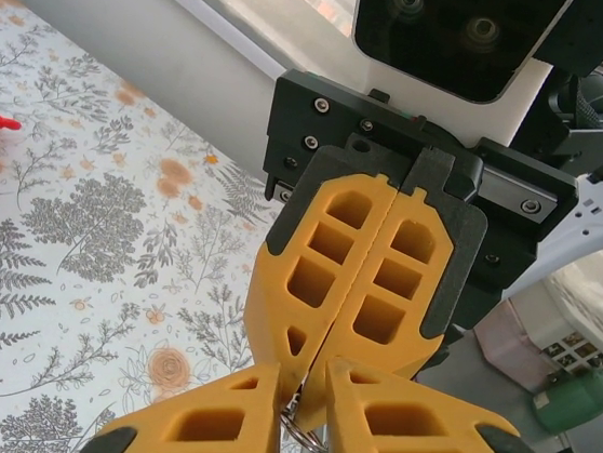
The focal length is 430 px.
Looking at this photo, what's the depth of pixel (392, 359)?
99 millimetres
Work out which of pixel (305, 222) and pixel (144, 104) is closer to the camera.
pixel (305, 222)
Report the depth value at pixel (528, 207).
137 millimetres
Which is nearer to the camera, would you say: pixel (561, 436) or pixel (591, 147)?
pixel (591, 147)
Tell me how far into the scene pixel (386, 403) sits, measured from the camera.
71 millimetres
